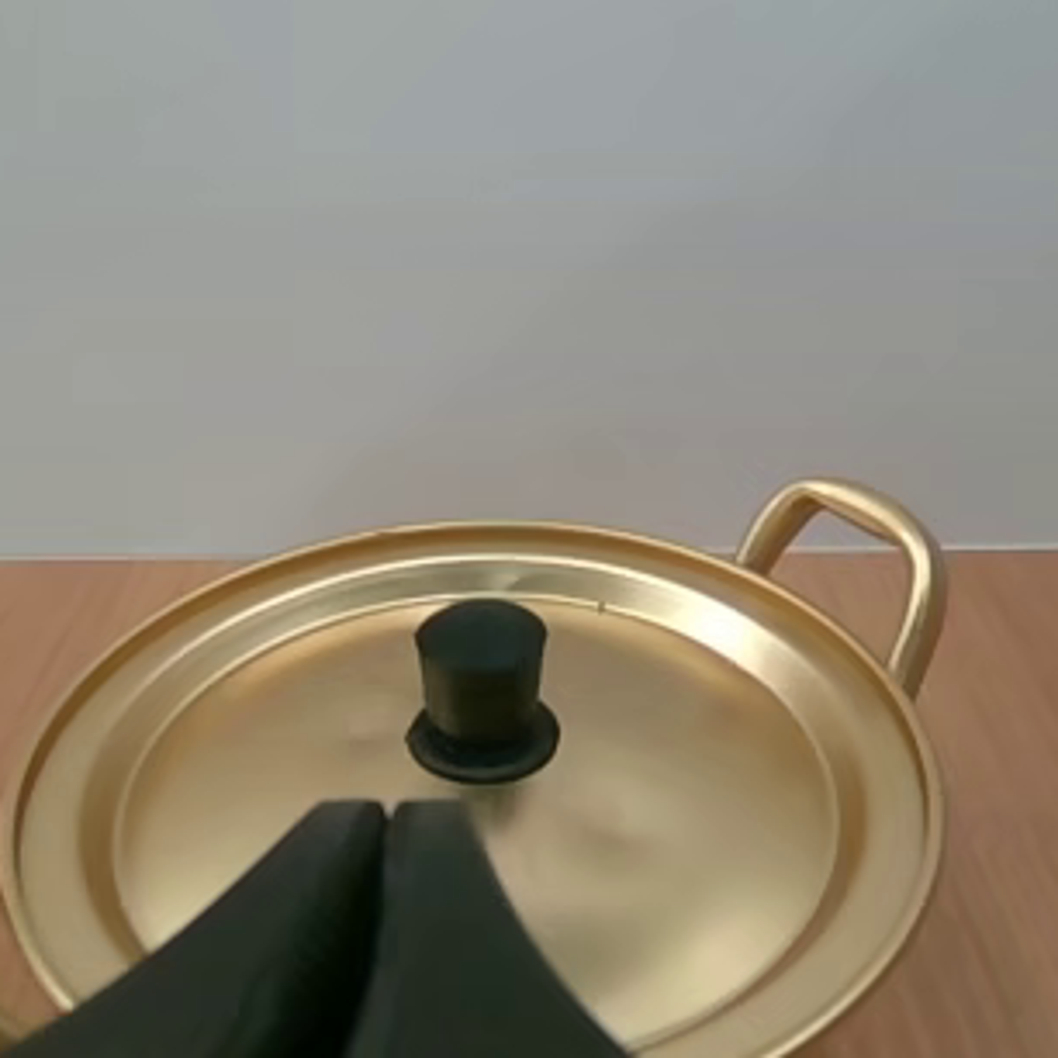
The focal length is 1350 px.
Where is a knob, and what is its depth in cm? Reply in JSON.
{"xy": [485, 689], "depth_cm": 22.7}
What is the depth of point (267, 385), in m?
0.412
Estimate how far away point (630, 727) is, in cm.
25.3
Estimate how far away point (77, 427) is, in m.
0.419
